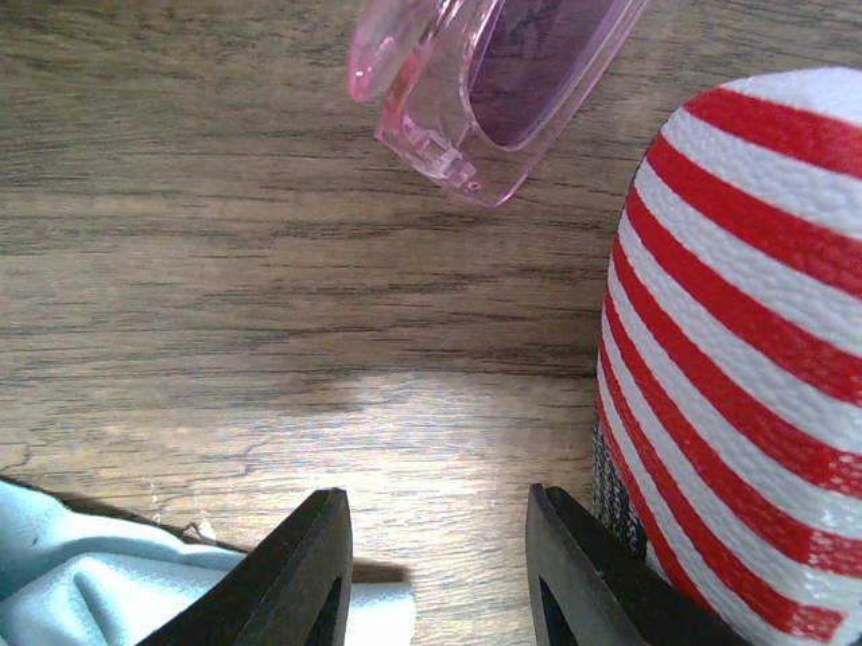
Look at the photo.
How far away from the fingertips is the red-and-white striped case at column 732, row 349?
Looks like 2.4 inches.
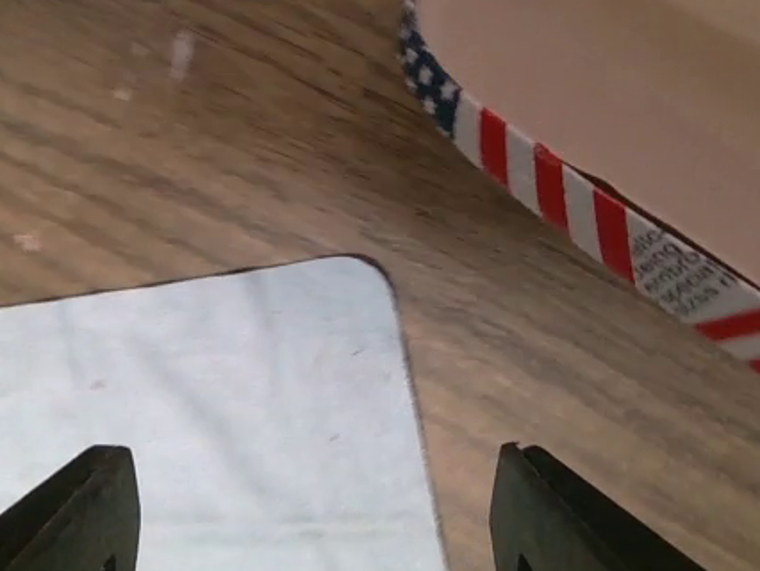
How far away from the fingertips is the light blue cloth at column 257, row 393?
Looks like 2.9 inches.
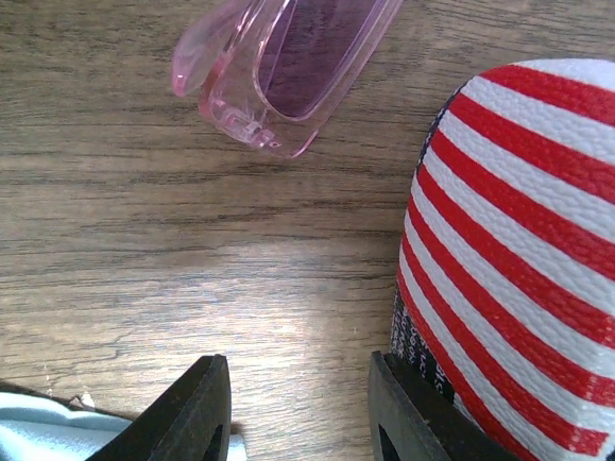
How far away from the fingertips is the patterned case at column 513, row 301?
Looks like 2.1 inches.
